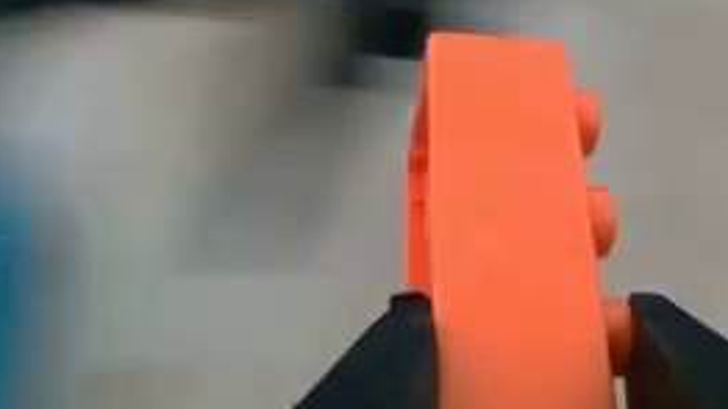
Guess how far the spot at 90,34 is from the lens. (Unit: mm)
528

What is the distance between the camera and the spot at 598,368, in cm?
10

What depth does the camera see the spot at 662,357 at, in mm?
86

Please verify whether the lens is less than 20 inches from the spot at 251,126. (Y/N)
Y

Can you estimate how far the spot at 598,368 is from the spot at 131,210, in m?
0.35

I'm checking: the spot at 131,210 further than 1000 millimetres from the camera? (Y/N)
N

